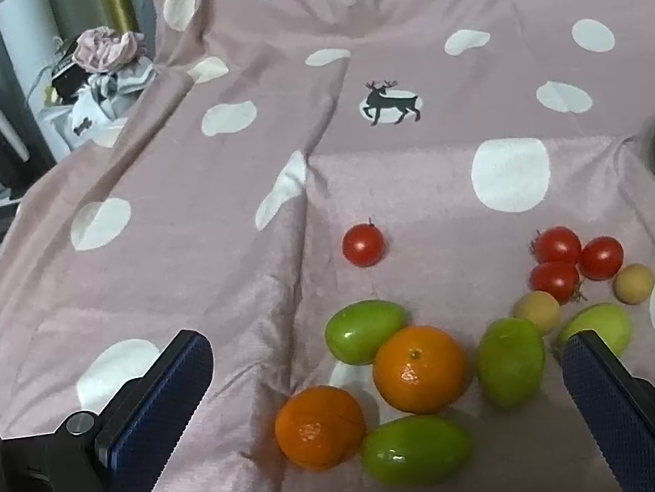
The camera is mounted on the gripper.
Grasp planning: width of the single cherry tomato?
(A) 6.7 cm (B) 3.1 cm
B
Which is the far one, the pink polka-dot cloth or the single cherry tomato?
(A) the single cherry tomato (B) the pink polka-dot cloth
B
